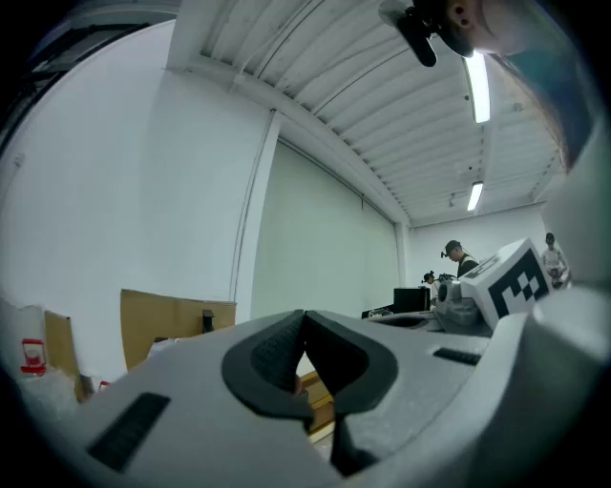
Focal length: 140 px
Guess how far pixel (297, 294) is from the lens. Give it in feet. around 4.2 feet
In three-dimensional space, how far apart are pixel (350, 270) and pixel (370, 157)? Give it in feet. around 6.0 feet
Which is the more faraway one, pixel (305, 217) or pixel (215, 138)? pixel (305, 217)
How far is pixel (350, 270) from where the picture was taken? Give it in feet. around 6.2 feet
What's the z-distance of pixel (339, 130) from the camera? Give it in feet. around 5.4 feet
Guess how far pixel (370, 157) is from the lens. Give it in feet. around 6.7 feet
How far off is pixel (331, 298) from whoever took this picture? Give it in feet. around 5.1 feet
